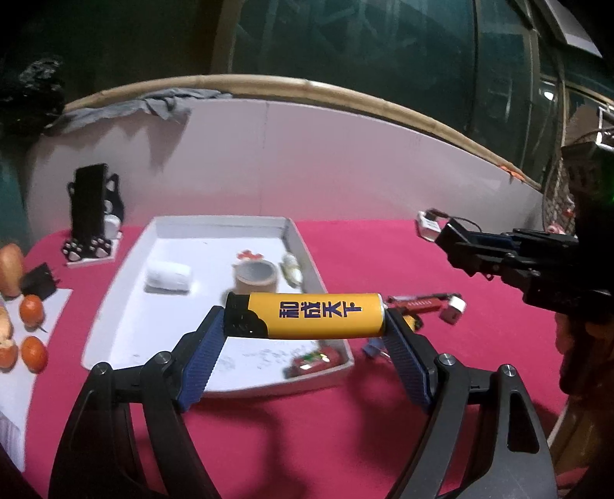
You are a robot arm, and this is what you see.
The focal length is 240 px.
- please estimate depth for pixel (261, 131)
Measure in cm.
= 39.7
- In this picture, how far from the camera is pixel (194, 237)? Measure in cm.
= 38.8
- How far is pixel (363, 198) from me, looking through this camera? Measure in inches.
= 21.4
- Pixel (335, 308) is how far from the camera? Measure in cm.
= 10.8
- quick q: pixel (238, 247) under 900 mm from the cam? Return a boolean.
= True
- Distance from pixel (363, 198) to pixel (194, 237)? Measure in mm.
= 379
